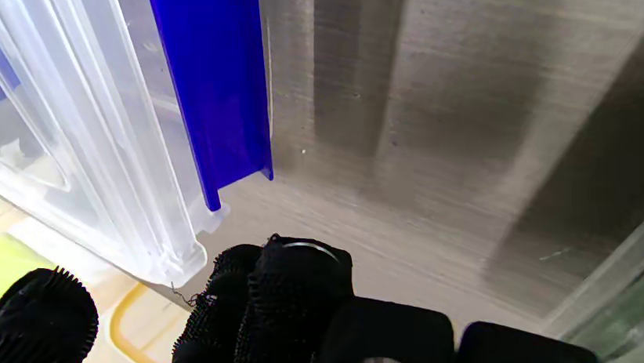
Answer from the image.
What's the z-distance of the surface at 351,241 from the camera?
about 18.7 cm

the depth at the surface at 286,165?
about 17.6 cm

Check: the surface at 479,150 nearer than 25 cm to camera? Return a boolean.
true

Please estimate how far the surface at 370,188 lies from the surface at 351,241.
about 3.4 cm

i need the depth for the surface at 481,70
about 11.7 cm

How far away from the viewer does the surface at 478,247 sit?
about 15.5 cm

